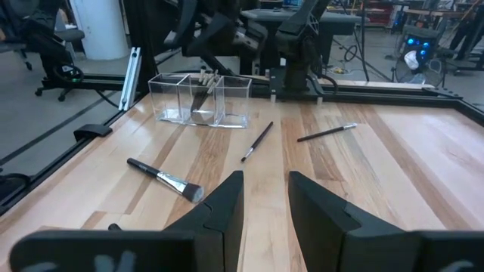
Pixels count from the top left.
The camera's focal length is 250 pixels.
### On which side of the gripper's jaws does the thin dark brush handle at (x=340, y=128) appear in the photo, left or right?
Right

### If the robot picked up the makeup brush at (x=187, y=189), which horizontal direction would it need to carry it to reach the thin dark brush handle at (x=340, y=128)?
Right

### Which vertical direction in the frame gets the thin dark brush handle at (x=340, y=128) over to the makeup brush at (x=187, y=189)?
Down

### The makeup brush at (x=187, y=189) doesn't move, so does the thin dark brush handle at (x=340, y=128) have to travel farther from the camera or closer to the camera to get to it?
Closer

